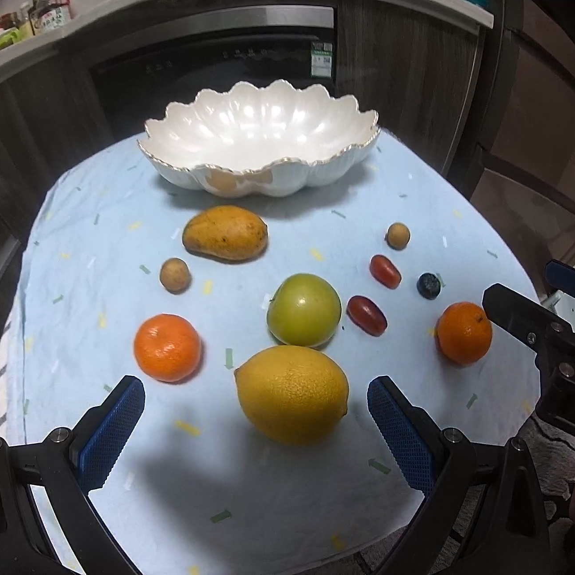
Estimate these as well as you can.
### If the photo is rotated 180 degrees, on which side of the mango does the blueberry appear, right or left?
left

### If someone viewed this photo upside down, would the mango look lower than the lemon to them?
yes

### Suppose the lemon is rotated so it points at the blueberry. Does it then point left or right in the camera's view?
right

